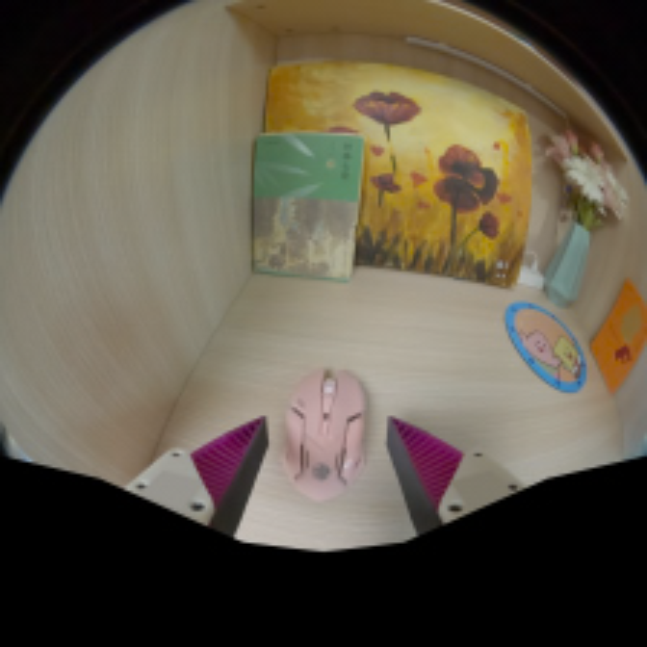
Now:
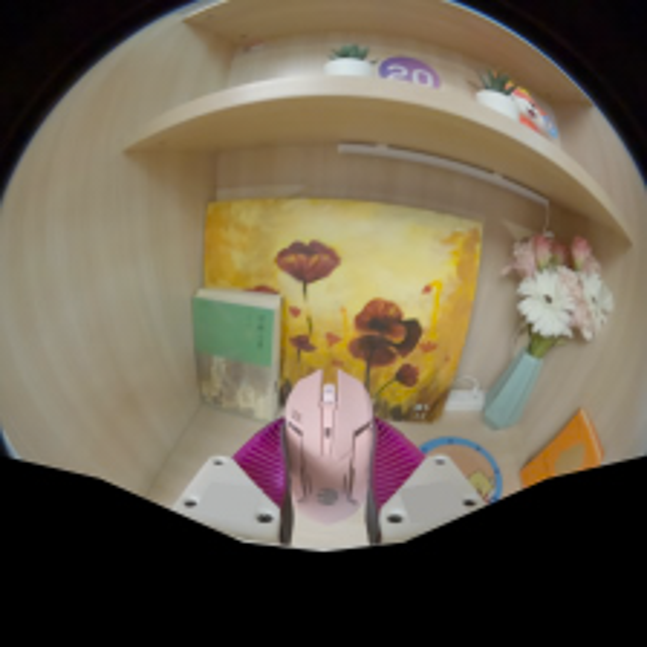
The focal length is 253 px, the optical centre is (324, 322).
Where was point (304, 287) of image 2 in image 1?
[387, 128]
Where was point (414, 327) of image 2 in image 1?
[491, 177]
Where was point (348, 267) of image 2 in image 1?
[428, 115]
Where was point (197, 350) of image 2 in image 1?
[256, 198]
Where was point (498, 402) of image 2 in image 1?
[561, 271]
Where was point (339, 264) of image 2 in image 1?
[419, 112]
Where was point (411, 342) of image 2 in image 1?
[490, 190]
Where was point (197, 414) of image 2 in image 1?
[249, 284]
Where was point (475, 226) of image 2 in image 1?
[521, 112]
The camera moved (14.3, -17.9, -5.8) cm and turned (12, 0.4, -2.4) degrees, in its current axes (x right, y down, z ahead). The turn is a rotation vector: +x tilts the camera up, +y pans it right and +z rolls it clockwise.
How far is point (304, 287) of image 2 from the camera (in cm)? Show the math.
Same point in image 1: (387, 128)
Lens distortion: too large to triangulate
Estimated depth ≈ 42.3 cm
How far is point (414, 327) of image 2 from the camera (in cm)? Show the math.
Same point in image 1: (491, 177)
Lens distortion: too large to triangulate
Estimated depth ≈ 40.8 cm
